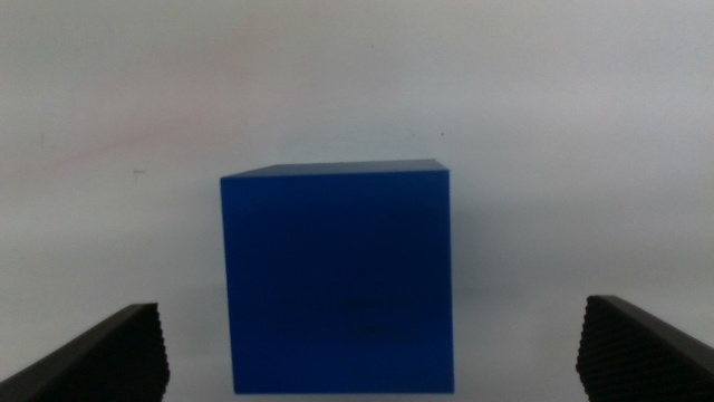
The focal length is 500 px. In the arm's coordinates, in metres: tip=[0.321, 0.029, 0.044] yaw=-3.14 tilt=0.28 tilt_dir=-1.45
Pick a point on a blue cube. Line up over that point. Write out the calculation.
Blue cube: at (337, 277)
Going straight down, the gripper lands at: (380, 339)
Gap right in the picture ~ -0.010 m
Gap up in the picture ~ 0.017 m
Picture right, in the arm's axes = (cos(yaw), sin(yaw)) = (cos(-3.14), sin(-3.14)) = (-1.000, -0.002)
Picture up, in the arm's axes = (-sin(yaw), cos(yaw)) = (0.002, -1.000)
Move = gap right * picture right + gap up * picture up = -0.010 * (-1.000, -0.002) + 0.017 * (0.002, -1.000) = (0.010, -0.017) m
New position = tip + move = (0.321, 0.029) + (0.010, -0.017) = (0.331, 0.012) m
Length of the move = sqrt(0.010**2 + (-0.017)**2) = 0.01972 m
Lined up to begin with (within 0.02 m)? 0.01972 < 0.02, so yes
